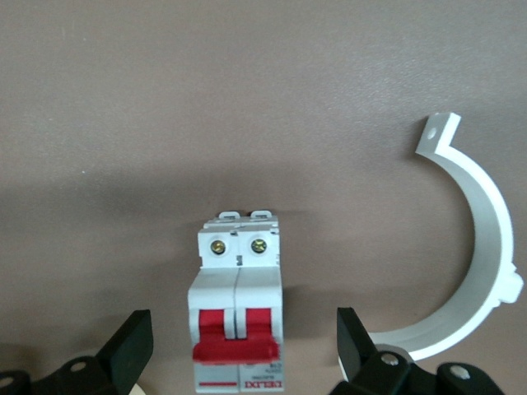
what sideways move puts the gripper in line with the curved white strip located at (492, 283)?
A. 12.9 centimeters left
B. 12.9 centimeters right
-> B
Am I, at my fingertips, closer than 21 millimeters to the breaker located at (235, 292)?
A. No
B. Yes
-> A
